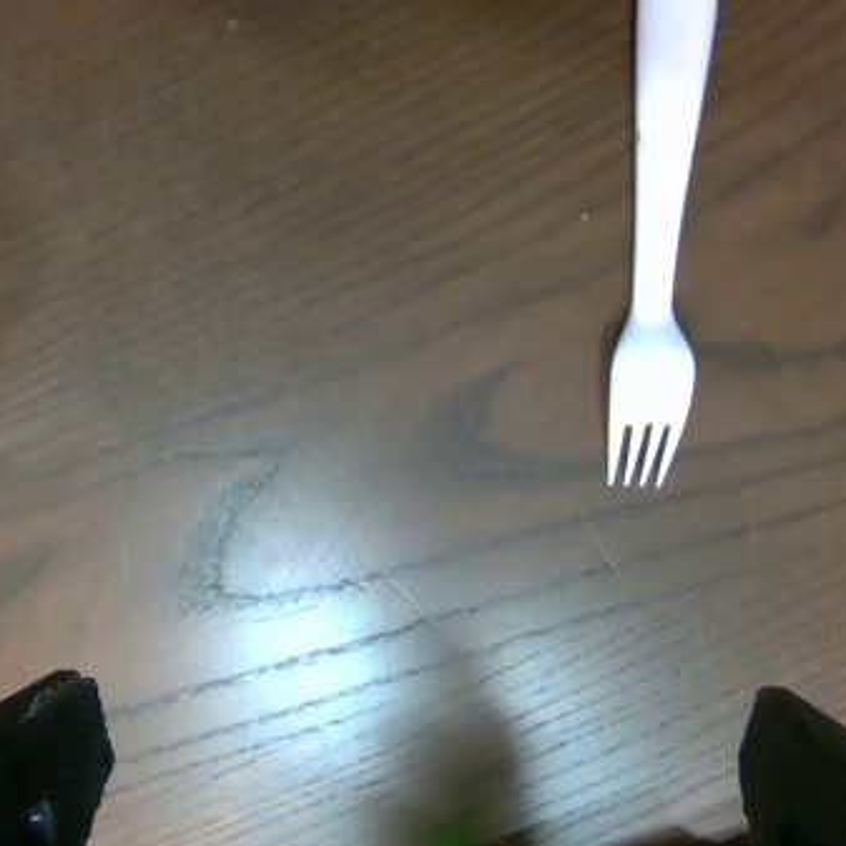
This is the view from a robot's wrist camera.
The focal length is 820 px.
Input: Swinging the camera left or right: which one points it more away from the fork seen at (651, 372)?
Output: left
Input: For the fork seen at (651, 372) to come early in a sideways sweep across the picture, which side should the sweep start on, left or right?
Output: right
